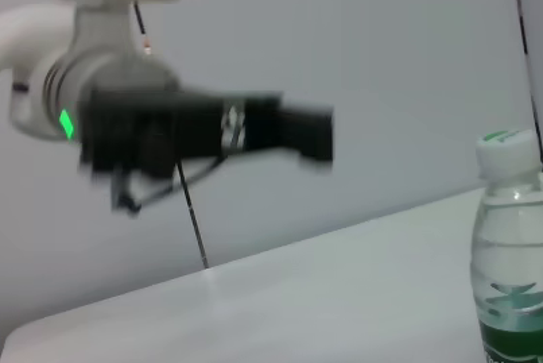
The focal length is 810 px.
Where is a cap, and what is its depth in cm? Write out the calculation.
Pixel: (508, 154)
Opposite edges: (477, 160), (538, 147)
Apparent size = sqrt((538 - 477)^2 + (160 - 147)^2) = 62 px
Physical size: about 3.1 cm
Depth = focal length * physical size / apparent size = 810 * 3.1 / 62 = 40.5 cm
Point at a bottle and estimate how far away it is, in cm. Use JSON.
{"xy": [530, 289], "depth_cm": 41.6}
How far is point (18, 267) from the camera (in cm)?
79.7
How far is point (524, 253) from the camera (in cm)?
41.7
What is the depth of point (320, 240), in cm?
86.5
